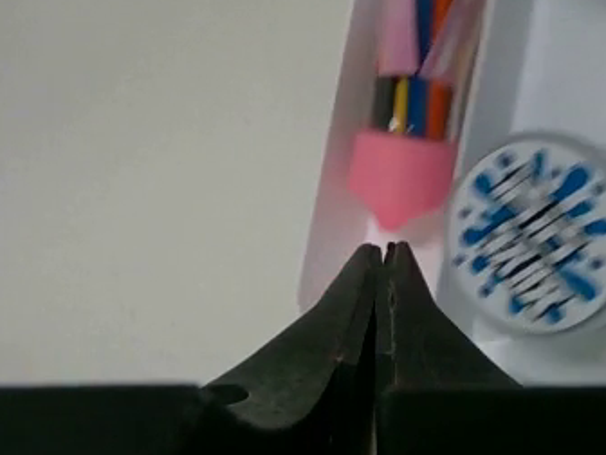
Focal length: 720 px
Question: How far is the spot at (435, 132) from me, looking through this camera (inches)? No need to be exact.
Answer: About 11 inches from the camera.

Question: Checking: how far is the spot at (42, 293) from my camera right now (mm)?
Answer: Depth: 535 millimeters.

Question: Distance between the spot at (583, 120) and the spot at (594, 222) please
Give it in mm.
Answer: I'd say 86 millimeters.

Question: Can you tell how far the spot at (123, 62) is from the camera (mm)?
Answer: It's 480 millimeters away.

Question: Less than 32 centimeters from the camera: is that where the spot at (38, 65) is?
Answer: No

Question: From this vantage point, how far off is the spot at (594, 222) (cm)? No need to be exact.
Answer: Its depth is about 20 centimeters.

